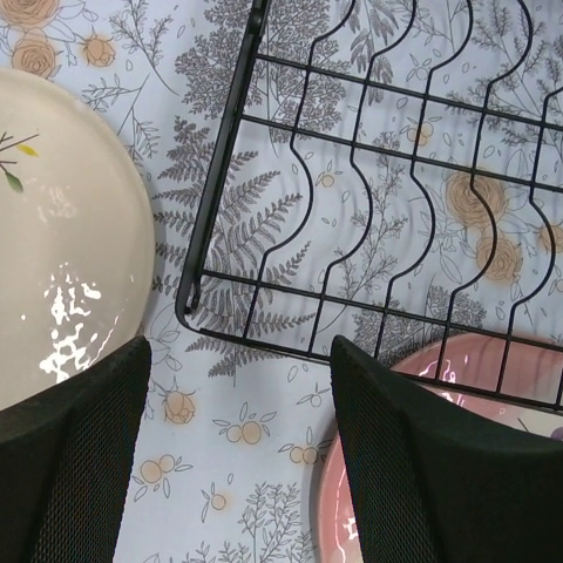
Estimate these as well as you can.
Picture-wise, is the glossy plate near [473, 357] up or down from the rack near [434, 199]?

down

Is your hand currently to the right of the glossy plate near [473, 357]?

no

Quick one: left or right to line the gripper up with the rack near [434, 199]?

right

Does a forward move of 10 cm take the gripper's fingertips past the glossy plate near [473, 357]?

yes

